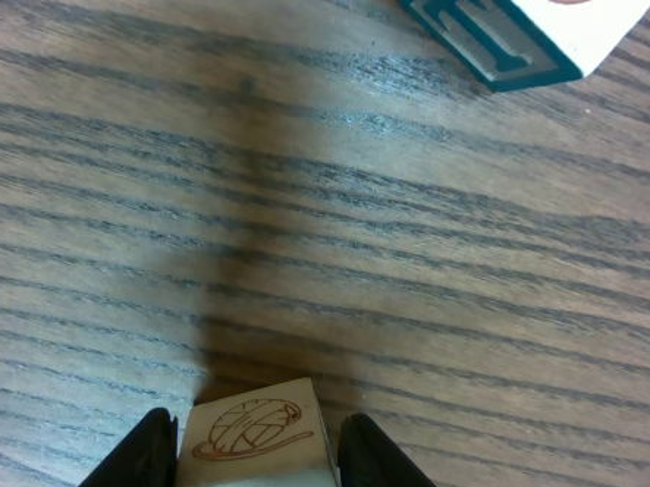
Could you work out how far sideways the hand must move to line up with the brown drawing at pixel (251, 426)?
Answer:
0.4 centimetres to the left
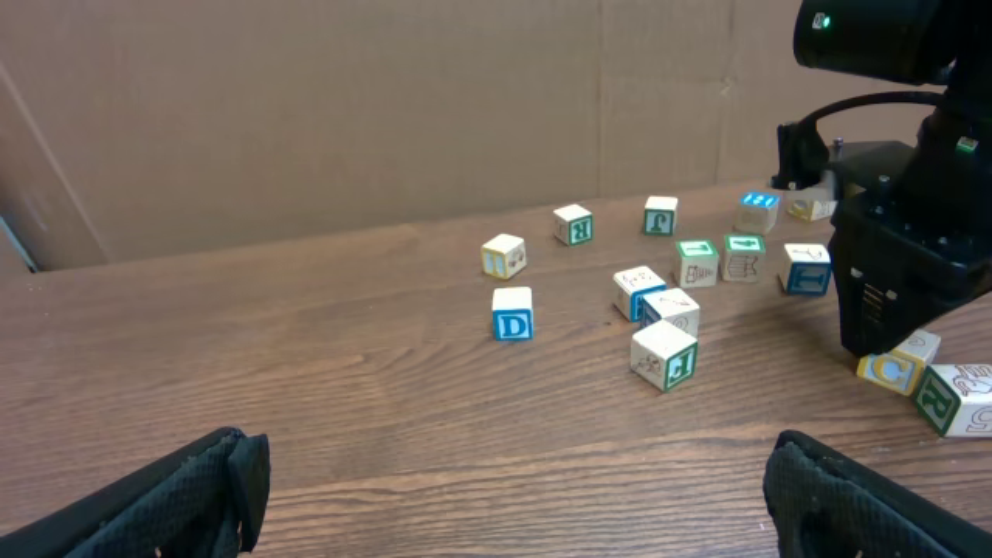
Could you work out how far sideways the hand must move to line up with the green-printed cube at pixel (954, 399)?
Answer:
24.6 centimetres to the right
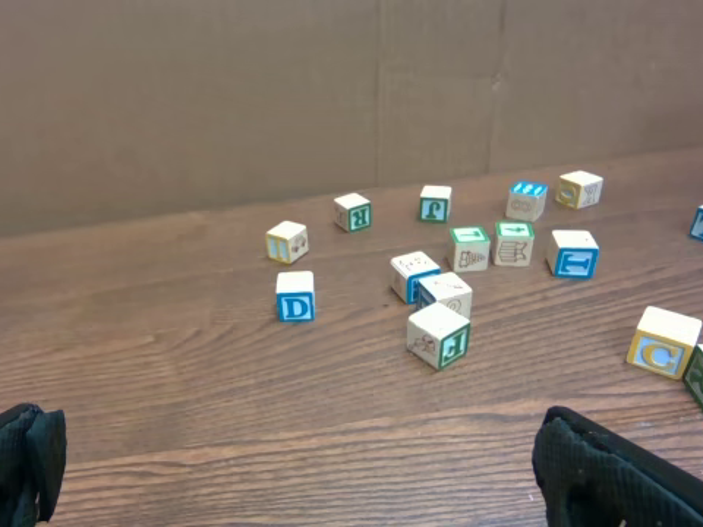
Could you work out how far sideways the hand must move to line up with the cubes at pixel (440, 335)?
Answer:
10.7 centimetres to the right
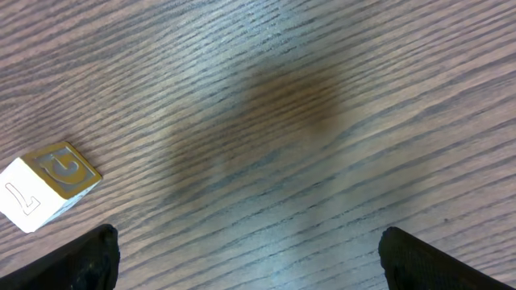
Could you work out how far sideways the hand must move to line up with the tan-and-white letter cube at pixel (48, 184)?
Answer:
9.8 centimetres to the left
